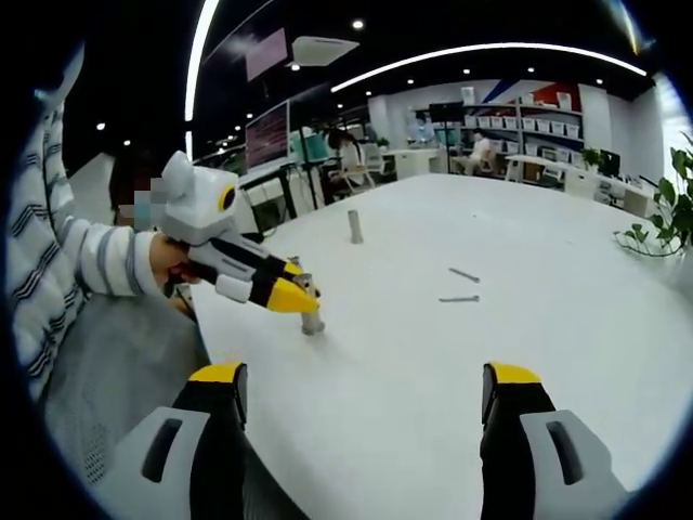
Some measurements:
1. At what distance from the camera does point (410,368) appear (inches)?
8 inches.
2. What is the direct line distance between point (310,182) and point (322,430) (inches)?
83 inches.
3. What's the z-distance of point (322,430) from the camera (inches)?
6 inches.
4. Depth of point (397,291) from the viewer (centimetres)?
30 centimetres.
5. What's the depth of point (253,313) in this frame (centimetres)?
31 centimetres.
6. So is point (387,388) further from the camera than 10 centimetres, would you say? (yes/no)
Yes.
